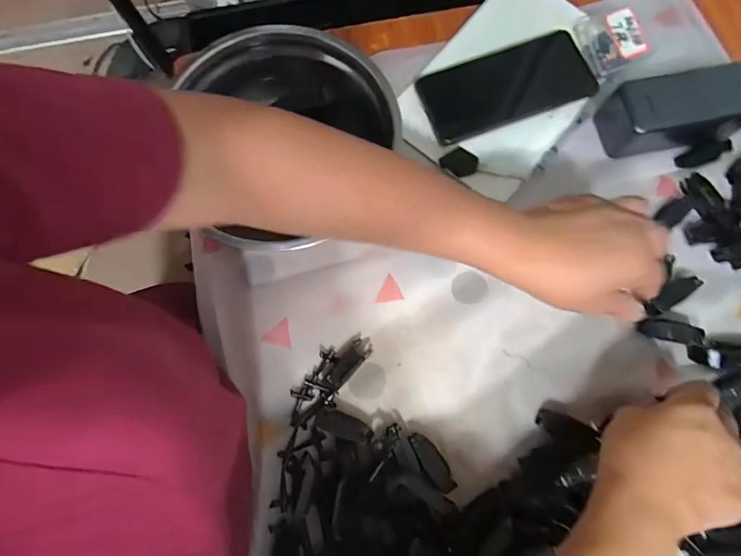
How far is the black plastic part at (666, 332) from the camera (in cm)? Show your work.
Edges: (637, 323), (704, 338)
Real span across the line of sight ≈ 6.0 cm
Span in the image = √((704 - 637)² + (338 - 323)²) = 69 px
Focal length ≈ 420 px
Depth = focal length · real span / span in the image = 420 · 6.0 / 69 = 36.5 cm
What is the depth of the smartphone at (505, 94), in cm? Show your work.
Edges: (425, 114), (584, 60)
Real span across the line of sight ≈ 16.8 cm
Span in the image = √((584 - 425)² + (114 - 60)²) = 168 px
Depth = focal length · real span / span in the image = 420 · 16.8 / 168 = 42.0 cm
